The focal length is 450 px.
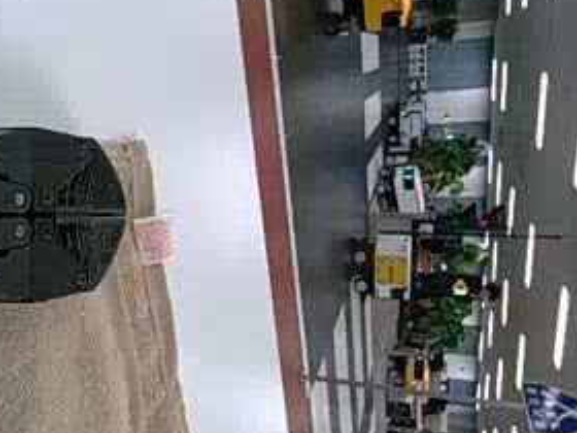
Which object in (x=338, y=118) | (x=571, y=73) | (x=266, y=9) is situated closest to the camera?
(x=266, y=9)

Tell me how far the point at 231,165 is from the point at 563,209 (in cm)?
716.8

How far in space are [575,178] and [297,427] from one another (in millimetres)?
4696

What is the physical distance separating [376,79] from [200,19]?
754.7cm

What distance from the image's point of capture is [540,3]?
25.851ft

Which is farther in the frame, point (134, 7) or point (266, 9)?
point (266, 9)

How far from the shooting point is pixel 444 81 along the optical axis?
1432.5cm

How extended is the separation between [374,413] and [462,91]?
10761 millimetres

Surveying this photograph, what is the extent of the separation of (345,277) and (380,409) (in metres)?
3.84

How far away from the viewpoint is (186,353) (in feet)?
1.03

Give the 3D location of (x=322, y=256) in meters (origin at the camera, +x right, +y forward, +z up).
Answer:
(0.314, 4.196, -0.375)

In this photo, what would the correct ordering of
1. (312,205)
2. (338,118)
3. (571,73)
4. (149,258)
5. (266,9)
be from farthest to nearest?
(571,73), (338,118), (312,205), (266,9), (149,258)

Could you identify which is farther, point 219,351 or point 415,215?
point 415,215

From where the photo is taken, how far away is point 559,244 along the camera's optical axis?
656.8 cm

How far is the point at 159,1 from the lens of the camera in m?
0.28

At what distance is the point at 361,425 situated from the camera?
20.368 ft

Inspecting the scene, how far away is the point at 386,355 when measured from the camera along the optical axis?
26.875ft

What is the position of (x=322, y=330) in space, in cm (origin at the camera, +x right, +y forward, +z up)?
(31.3, 417.2, -106.4)

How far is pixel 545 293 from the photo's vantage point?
7.29 metres

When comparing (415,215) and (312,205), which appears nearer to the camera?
(312,205)

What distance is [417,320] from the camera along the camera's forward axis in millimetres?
10374

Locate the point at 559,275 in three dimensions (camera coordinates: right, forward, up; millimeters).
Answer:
(3913, 6540, -849)

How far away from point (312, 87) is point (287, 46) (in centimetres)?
69.2
